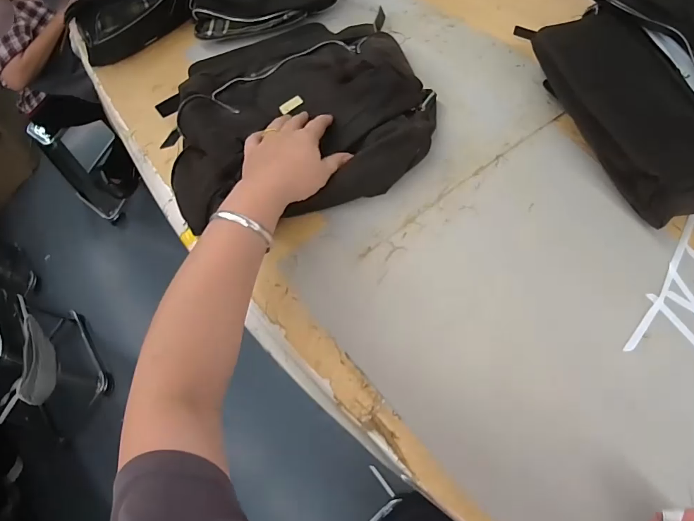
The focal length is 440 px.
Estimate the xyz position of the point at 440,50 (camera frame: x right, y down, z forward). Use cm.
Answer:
(11.6, -29.7, 55.4)

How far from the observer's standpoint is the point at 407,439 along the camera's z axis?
35.9cm

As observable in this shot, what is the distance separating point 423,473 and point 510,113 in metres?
0.421

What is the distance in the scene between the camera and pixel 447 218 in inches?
17.68

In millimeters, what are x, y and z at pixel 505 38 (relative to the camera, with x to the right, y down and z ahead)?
(212, -334, 552)

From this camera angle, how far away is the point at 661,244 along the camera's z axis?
1.305ft

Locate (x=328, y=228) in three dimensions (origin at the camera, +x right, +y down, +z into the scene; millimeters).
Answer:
(-20, -34, 466)

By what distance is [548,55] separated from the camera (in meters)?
0.415

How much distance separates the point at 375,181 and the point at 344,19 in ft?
1.114

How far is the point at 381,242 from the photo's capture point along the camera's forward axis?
446 mm

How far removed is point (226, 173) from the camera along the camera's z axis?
44.6 cm

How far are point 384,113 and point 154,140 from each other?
1.149 feet

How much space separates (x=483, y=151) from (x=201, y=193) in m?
0.321

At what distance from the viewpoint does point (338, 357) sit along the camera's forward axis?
15.91 inches

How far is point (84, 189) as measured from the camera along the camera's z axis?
1461 millimetres

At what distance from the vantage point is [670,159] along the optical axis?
0.323 meters

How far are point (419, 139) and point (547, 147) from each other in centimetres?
16.5
